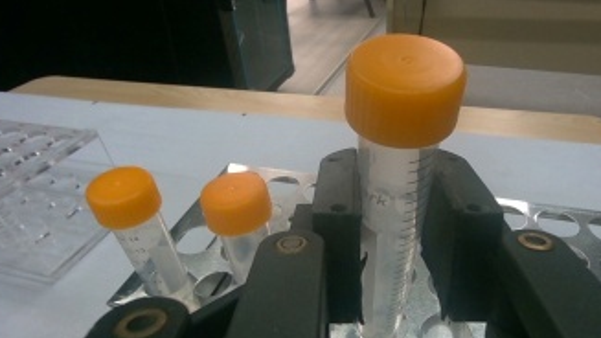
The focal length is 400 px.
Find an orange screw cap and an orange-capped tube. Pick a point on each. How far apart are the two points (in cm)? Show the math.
Orange screw cap: pixel (236, 204), depth ≈ 12.0 cm
Orange-capped tube: pixel (122, 191), depth ≈ 12.8 cm
Offset in the image plane ≈ 4.0 cm
Depth offset = 12.8 - 12.0 = 0.8 cm
Total distance = sqrt(offset in the image plane^2 + depth offset^2) = sqrt(4.0^2 + 0.8^2) = 4.1 cm
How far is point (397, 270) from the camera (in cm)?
9.2
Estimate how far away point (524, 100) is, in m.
1.966
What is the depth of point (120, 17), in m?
1.181
